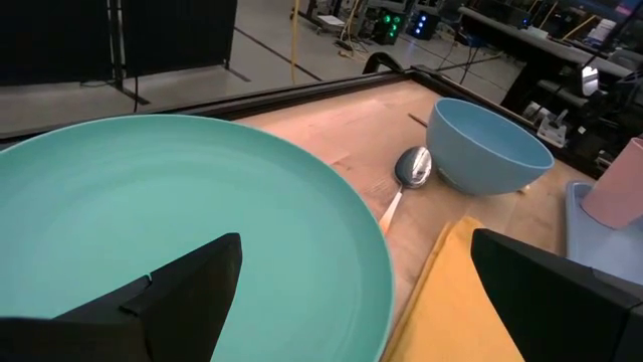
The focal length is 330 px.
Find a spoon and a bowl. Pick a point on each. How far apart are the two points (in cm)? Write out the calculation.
Spoon: pixel (414, 161), depth ≈ 37.9 cm
Bowl: pixel (492, 159), depth ≈ 33.4 cm
Offset across the image ≈ 6.9 cm
Depth offset = 37.9 - 33.4 = 4.5 cm
Straight-line distance = sqrt(offset across the image^2 + depth offset^2) = sqrt(6.9^2 + 4.5^2) = 8.2 cm
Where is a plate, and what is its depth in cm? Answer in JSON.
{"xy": [128, 187], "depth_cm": 24.5}
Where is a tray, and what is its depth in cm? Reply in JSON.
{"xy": [604, 247], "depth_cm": 40.5}
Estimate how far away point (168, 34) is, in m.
2.142
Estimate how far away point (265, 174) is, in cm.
29.6
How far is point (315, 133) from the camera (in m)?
0.410
